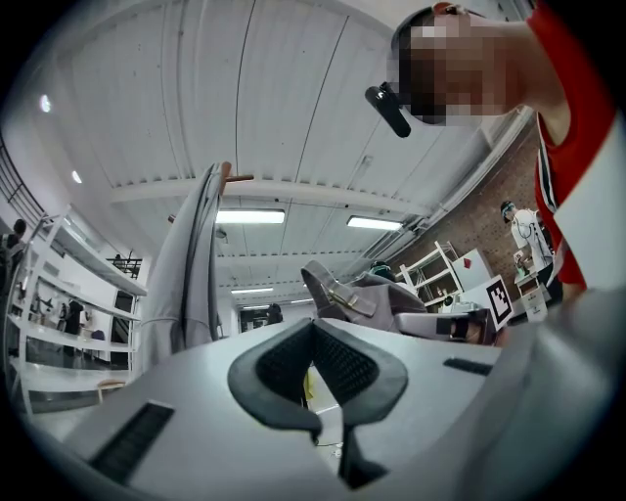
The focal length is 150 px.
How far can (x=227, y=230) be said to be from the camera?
8.175 feet

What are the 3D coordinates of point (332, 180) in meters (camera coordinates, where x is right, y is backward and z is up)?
(0.273, -2.099, 1.035)

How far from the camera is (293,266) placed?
4.05m

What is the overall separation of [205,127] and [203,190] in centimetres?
172.9

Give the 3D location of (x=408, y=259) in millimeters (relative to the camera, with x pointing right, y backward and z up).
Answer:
(2667, -3753, -306)

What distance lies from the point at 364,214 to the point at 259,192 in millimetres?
2003

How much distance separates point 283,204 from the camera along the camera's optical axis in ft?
7.51

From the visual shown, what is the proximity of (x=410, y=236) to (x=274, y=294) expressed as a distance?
14.196 ft

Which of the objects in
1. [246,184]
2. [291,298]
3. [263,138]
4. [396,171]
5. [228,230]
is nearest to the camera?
[263,138]

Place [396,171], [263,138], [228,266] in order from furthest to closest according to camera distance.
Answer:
[228,266] → [396,171] → [263,138]

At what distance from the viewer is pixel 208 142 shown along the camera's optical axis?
1230 mm

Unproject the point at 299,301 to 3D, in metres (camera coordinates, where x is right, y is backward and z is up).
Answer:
(-0.460, -4.632, -1.725)

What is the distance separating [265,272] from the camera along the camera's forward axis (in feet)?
13.36

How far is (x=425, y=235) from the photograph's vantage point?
3282 millimetres

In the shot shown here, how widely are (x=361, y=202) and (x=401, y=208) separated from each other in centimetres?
102.2

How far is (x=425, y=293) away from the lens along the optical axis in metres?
3.15

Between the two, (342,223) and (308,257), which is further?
(308,257)

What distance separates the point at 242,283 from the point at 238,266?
1.02m

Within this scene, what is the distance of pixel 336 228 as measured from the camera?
306.4 cm

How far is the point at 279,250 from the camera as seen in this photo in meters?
3.42

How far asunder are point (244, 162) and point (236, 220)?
0.76m

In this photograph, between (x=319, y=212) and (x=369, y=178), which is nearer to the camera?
(x=369, y=178)

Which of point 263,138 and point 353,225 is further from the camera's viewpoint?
point 353,225
